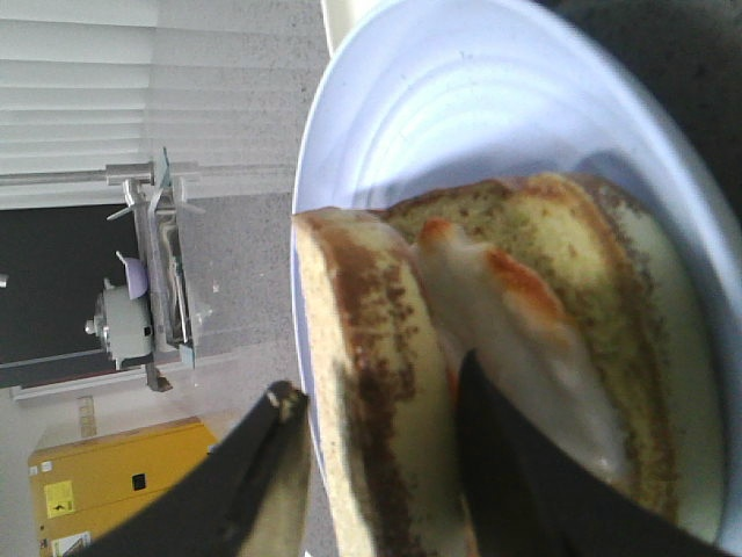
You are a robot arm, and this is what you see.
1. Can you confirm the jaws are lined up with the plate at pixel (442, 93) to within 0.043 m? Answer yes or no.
no
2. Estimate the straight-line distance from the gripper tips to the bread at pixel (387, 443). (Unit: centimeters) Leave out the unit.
1.5
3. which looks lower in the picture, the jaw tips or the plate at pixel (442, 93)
the jaw tips
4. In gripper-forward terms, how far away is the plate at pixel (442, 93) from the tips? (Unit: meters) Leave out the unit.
0.087
